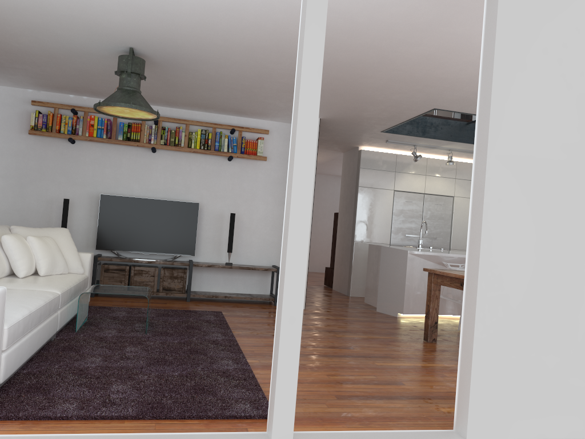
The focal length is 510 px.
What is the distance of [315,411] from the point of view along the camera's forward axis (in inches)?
112

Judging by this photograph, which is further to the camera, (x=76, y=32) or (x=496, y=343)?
(x=76, y=32)

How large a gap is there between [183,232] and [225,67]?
252cm

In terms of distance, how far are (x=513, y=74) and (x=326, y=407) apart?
2023 mm

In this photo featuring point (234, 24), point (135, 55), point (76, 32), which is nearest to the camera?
point (234, 24)

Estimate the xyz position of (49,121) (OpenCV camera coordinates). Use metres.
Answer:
(-3.00, -1.21, 6.25)

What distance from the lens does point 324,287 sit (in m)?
9.40

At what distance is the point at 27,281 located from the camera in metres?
4.17

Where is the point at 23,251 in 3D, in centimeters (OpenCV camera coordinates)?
(-233, 28, 439)

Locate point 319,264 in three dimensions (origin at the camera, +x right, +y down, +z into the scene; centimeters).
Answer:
(70, 117, 1301)

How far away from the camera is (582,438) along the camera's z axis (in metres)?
2.32

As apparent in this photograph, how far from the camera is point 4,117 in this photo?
630cm

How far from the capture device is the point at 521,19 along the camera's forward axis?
2.25m

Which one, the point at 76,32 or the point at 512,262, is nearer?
the point at 512,262

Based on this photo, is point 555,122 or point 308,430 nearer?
point 555,122

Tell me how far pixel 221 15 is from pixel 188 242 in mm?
3551

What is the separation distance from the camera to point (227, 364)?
3585 millimetres

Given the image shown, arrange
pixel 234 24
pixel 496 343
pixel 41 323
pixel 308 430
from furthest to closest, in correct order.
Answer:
1. pixel 234 24
2. pixel 41 323
3. pixel 308 430
4. pixel 496 343

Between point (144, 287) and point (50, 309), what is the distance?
3.94 ft

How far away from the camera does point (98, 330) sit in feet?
14.2

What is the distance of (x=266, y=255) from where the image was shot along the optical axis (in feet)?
23.1

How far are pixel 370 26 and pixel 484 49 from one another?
1.49 meters

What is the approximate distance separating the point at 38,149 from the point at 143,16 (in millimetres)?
3410
